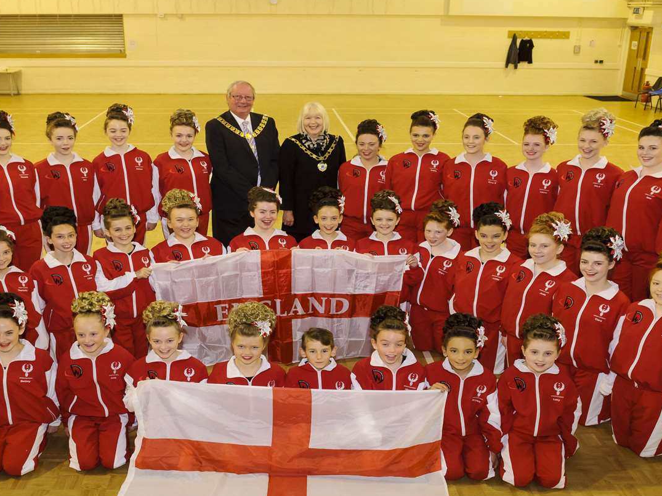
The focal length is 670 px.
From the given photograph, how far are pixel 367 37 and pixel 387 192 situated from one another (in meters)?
20.1

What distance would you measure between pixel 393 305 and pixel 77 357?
113 inches

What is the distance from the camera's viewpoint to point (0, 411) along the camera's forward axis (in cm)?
475

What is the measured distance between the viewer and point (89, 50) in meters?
24.4

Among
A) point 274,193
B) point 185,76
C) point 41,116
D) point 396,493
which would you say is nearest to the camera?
point 396,493

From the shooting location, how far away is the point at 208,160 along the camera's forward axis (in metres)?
7.13

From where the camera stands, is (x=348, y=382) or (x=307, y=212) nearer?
(x=348, y=382)

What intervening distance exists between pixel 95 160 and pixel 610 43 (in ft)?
78.7

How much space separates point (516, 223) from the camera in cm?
707

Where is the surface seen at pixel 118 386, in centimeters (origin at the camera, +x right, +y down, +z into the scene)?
(-159, 103, 489)

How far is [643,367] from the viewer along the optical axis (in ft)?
16.5

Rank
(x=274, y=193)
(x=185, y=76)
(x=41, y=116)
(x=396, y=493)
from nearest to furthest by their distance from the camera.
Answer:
(x=396, y=493) < (x=274, y=193) < (x=41, y=116) < (x=185, y=76)

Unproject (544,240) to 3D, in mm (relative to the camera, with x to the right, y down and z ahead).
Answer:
(1701, -62, 5540)

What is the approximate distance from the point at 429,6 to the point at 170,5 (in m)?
9.41

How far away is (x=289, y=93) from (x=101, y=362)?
21.9m

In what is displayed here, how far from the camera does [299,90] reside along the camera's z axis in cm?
2570

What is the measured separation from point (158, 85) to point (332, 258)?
20.7 meters

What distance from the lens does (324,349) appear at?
192 inches

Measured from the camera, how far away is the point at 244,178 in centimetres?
716

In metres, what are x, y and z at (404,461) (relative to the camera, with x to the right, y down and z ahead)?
(0.51, 1.49, 4.76)

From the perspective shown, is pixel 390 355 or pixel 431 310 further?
pixel 431 310

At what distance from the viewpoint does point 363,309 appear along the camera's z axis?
6419 mm
